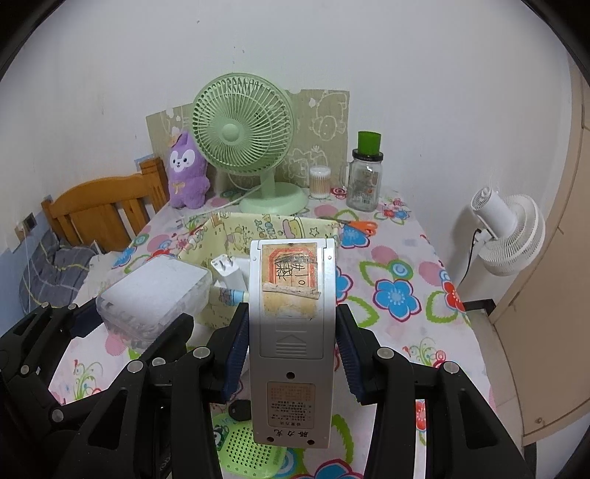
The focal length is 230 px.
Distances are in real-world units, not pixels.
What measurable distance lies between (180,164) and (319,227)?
0.443m

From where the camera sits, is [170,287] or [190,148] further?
[190,148]

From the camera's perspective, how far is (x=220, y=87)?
312mm

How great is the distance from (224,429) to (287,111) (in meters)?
0.468

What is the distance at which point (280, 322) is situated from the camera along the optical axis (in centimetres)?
10.5

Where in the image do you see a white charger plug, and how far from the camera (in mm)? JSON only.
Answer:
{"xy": [229, 273], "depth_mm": 296}

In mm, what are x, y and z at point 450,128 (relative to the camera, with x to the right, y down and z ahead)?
(464, -367, 475)

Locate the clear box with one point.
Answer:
(155,295)

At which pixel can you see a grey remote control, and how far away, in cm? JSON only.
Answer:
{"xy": [291, 324], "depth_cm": 10.4}

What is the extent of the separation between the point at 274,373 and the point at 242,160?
393 mm

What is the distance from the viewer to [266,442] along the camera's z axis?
8.8 centimetres

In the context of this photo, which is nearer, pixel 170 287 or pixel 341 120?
pixel 170 287

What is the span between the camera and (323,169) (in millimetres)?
552

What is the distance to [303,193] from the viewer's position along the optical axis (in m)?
0.567

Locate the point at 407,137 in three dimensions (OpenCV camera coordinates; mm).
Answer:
(320, -325, 522)

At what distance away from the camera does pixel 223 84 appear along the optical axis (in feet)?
1.011

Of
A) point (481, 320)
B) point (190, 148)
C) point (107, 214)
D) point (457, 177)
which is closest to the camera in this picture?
point (190, 148)

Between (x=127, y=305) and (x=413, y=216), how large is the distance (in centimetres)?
57.8

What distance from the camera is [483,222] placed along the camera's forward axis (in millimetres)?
498

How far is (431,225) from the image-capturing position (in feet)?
2.287
